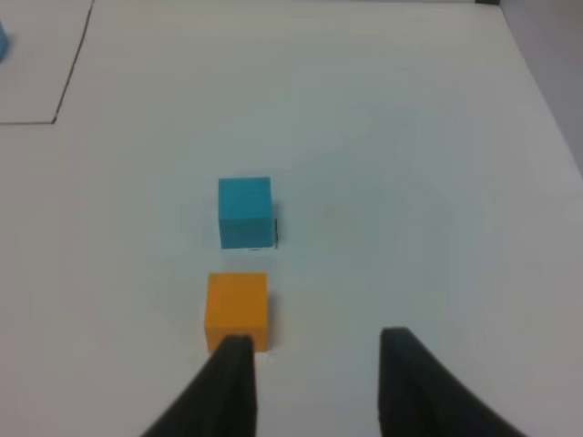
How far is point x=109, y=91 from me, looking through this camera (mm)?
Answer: Approx. 549 mm
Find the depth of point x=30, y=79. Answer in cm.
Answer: Approx. 55.5 cm
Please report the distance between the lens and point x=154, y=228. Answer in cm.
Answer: Approx. 44.0 cm
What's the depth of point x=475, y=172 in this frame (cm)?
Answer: Approx. 49.1 cm
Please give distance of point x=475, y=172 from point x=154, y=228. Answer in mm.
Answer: Approx. 283 mm
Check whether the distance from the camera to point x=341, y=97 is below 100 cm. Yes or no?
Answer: Yes
